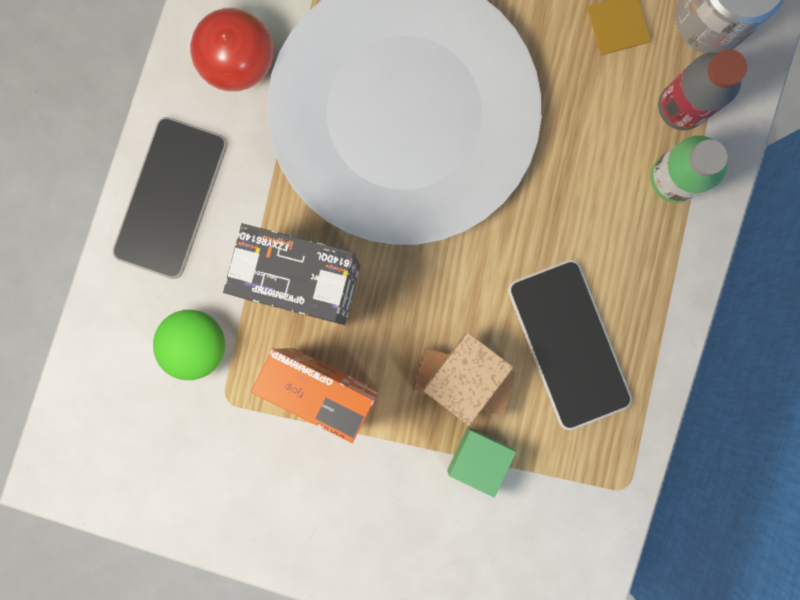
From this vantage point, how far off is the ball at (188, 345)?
96.8 centimeters

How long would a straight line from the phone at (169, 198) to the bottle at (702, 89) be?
50.3 centimeters

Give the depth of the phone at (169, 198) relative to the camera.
103.1 centimeters

